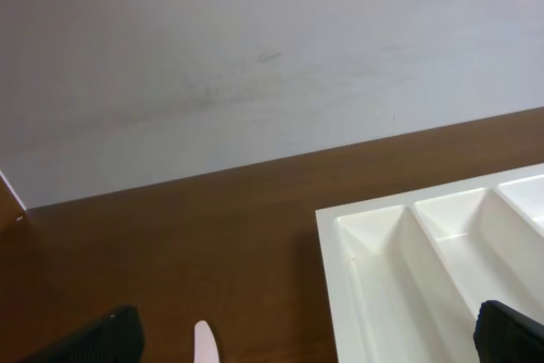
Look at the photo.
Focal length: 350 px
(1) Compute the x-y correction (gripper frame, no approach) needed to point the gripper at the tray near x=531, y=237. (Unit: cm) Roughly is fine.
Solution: 18 cm to the right; 8 cm down
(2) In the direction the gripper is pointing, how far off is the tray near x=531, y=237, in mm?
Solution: 169 mm
